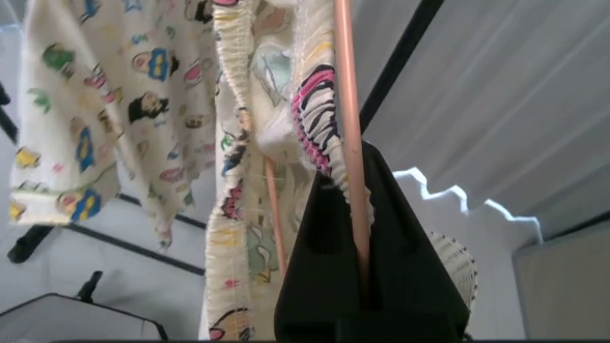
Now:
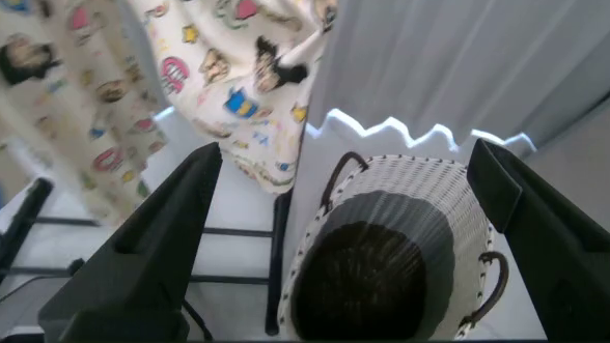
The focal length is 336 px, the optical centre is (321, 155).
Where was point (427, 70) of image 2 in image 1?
[458, 139]
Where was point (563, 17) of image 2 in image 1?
[595, 128]
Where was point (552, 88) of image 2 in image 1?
[571, 185]
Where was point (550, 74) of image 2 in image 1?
[572, 172]
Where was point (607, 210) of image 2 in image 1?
[588, 316]
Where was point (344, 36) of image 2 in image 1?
[392, 92]
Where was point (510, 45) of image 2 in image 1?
[540, 138]
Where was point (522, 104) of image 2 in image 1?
[539, 191]
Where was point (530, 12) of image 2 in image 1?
[564, 117]
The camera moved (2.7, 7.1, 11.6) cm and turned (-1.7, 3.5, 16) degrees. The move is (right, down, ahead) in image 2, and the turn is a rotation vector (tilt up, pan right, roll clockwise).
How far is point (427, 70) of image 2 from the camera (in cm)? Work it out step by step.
Same point in image 1: (458, 139)
Lens distortion: small
Without the rotation = (458, 139) rotated by (1.7, -3.5, -16) degrees = (424, 96)
Parallax in y = 96 - 70 = 26 px
Pixels from centre = 96 - 155 = -59 px
Depth = (focal length * move down - pixels from centre * move ahead) / parallax = (336 * 7.1 - (-59) * 11.6) / 26 = (2385.6 - (-684.4)) / 26 = 3070 / 26 = 118.1 cm
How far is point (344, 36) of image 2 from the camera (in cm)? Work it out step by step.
Same point in image 1: (392, 92)
Lens distortion: small
Without the rotation = (392, 92) rotated by (1.7, -3.5, -16) degrees = (350, 68)
Parallax in y = 68 - 36 = 32 px
Pixels from centre = 68 - 155 = -87 px
Depth = (focal length * move down - pixels from centre * move ahead) / parallax = (336 * 7.1 - (-87) * 11.6) / 32 = (2385.6 - (-1009.2)) / 32 = 3394.8 / 32 = 106.1 cm
